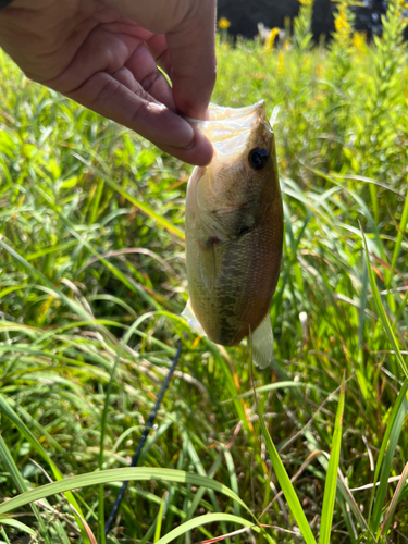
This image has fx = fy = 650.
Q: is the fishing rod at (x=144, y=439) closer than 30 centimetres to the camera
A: No.
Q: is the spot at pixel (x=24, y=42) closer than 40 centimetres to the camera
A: No.
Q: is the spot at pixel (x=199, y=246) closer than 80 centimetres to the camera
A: Yes.
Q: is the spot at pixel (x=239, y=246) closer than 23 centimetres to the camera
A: No.
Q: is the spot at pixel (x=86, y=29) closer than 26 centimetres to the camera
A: No.
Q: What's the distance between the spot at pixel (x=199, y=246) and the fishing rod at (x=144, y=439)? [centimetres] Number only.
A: 19.4
